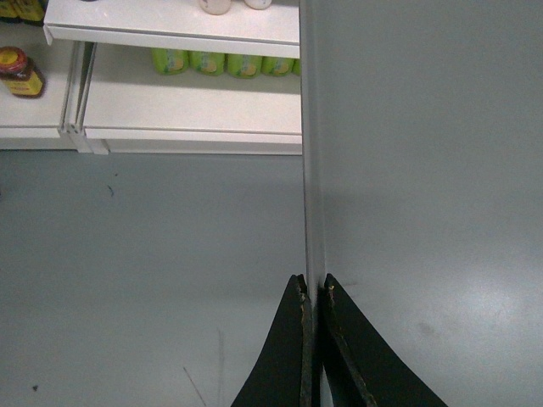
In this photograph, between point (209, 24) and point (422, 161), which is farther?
point (209, 24)

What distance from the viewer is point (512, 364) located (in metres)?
0.11

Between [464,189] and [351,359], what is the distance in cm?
8.3

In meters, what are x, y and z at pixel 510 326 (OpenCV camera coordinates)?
(0.075, 0.038, 0.112)

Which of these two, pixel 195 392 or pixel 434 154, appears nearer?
pixel 434 154

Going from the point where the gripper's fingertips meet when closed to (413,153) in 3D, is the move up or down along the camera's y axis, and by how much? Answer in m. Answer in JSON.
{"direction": "up", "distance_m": 0.042}

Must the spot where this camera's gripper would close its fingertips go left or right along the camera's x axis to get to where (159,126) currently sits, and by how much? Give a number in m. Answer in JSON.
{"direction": "left", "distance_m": 0.342}

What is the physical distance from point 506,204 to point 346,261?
0.210 feet

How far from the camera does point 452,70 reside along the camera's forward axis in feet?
0.43

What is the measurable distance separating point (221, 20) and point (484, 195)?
77.1 cm

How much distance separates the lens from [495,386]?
0.348 feet

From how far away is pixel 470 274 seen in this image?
0.11 meters

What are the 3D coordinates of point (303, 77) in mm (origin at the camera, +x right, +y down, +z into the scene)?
(10, -61, 158)

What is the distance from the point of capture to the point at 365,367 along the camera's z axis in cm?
6.6

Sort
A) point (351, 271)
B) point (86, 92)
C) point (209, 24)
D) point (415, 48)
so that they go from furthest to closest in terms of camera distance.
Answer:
point (86, 92), point (209, 24), point (415, 48), point (351, 271)

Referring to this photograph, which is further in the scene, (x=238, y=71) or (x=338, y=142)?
(x=238, y=71)

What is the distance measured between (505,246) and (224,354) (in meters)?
0.81

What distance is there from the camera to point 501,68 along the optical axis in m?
0.14

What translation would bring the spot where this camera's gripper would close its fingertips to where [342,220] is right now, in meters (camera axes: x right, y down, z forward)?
(0.011, -0.019, 0.010)

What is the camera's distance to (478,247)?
0.383ft

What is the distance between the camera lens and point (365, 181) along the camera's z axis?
0.378 ft

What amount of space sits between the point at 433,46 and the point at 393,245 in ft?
0.27

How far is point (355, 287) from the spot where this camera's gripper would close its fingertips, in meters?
0.01

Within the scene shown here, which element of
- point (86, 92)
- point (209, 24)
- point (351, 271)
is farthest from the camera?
point (86, 92)

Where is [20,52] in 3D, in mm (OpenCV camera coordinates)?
(-627, -381, 823)

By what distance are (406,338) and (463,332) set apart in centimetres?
2.0

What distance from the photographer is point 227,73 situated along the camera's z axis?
1.01 m
